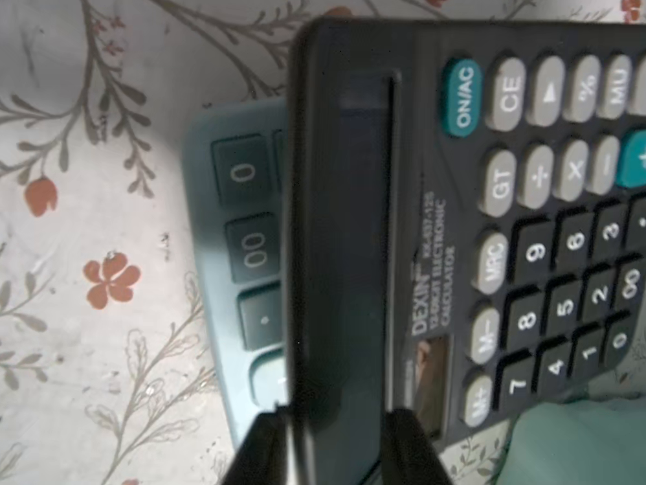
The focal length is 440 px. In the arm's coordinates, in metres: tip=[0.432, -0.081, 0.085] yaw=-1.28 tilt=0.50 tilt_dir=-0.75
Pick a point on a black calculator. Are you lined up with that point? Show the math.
Black calculator: at (478, 141)
Where the gripper would land: (320, 418)
Error right in the image ~ 0.047 m
Error up in the image ~ 0.056 m
Image right, in the arm's axes = (cos(yaw), sin(yaw)) = (cos(-1.28), sin(-1.28)) = (0.287, -0.958)
Image up, in the arm's axes = (-sin(yaw), cos(yaw)) = (0.958, 0.287)
Move = error right * image right + error up * image up = 0.047 * (0.287, -0.958) + 0.056 * (0.958, 0.287) = (0.067, -0.029) m
Goal = tip + move = (0.432, -0.081) + (0.067, -0.029) = (0.499, -0.110) m
Length of the move = sqrt(0.067**2 + (-0.029)**2) = 0.073 m
Lined up (within 0.02 m)? 0.073 >= 0.02, so no
